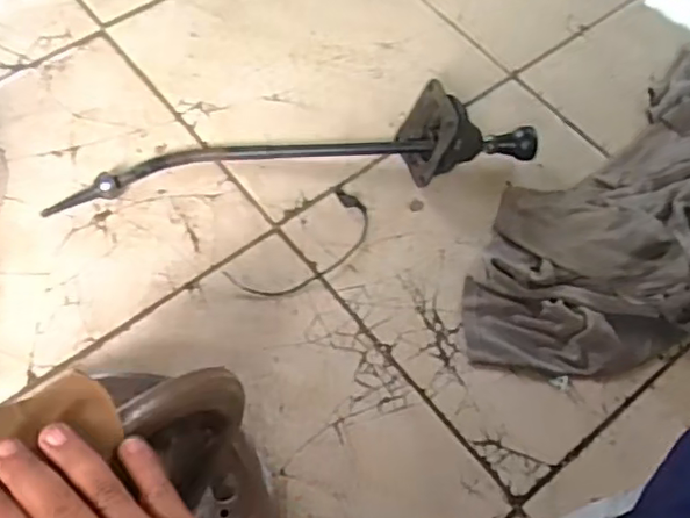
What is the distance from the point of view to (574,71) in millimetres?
937

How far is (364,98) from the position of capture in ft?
2.963

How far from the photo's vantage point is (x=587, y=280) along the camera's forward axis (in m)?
0.789

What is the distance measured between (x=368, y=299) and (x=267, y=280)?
0.115m

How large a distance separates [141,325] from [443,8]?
585 mm

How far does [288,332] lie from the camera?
2.525ft

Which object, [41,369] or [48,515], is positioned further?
[41,369]

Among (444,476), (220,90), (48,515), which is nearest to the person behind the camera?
(48,515)

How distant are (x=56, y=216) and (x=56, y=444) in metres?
0.498

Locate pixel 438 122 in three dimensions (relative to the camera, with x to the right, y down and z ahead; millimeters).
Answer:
(107, -156, 815)

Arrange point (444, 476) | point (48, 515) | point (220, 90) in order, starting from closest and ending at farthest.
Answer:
point (48, 515), point (444, 476), point (220, 90)

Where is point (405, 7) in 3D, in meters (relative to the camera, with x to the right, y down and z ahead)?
(0.083, -0.342, 0.966)

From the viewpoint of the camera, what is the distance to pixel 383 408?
74.3cm

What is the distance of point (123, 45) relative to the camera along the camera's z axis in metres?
0.921

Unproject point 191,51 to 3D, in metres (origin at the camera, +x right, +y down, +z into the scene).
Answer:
(-0.200, -0.270, 0.924)

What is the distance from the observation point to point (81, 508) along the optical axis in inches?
14.35

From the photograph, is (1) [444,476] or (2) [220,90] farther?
(2) [220,90]

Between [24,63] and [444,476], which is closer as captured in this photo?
[444,476]

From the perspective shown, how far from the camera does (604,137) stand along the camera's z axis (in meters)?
0.893

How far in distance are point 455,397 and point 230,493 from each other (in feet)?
0.813

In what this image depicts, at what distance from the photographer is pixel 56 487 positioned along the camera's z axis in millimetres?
367

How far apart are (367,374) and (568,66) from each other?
1.641 feet

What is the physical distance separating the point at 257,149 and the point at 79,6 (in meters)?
0.329
